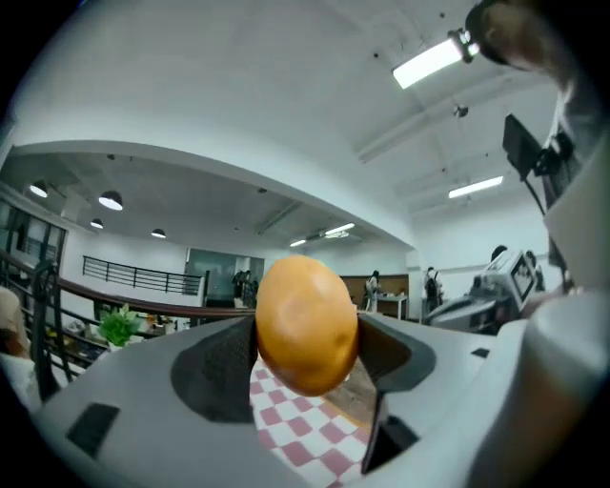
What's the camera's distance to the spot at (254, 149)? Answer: 1.21 meters
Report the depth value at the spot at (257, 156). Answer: 1.22 meters
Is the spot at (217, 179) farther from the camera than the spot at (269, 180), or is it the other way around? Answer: the spot at (217, 179)
